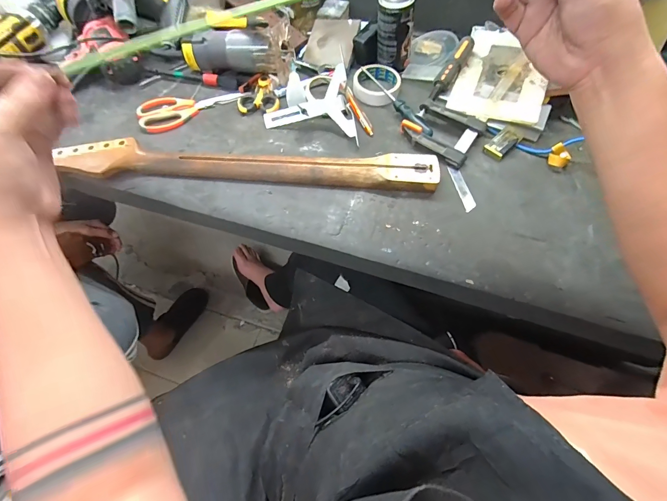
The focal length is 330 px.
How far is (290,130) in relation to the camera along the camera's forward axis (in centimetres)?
59.0

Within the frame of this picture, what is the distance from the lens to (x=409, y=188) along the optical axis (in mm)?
517

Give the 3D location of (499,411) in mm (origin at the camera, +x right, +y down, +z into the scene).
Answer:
(118, 114, 238)

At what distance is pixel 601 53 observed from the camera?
29.9 centimetres

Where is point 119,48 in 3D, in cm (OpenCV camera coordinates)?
(-40.4, -38.1, 63.1)

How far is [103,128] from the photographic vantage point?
0.599m

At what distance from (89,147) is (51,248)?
324 millimetres

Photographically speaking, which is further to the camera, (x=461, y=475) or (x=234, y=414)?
(x=234, y=414)

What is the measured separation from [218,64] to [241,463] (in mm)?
689

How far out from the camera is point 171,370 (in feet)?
3.599

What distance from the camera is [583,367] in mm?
761

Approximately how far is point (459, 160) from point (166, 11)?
2.150ft

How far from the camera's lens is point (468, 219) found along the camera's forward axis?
50.0 centimetres

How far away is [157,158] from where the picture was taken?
0.532m

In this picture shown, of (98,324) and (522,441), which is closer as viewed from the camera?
(522,441)

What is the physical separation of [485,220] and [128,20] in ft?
2.359

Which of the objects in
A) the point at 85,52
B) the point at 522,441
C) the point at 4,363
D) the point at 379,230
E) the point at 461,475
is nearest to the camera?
the point at 522,441

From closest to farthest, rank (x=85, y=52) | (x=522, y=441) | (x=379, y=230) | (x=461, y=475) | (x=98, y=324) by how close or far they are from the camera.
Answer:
1. (x=522, y=441)
2. (x=461, y=475)
3. (x=98, y=324)
4. (x=379, y=230)
5. (x=85, y=52)

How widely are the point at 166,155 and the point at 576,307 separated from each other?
0.628 m

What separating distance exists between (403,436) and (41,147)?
0.417 m

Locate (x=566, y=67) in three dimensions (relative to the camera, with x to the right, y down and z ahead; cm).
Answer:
(22.2, -17.4, 31.9)

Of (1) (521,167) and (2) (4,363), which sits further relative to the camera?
(1) (521,167)

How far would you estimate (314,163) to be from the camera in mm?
525
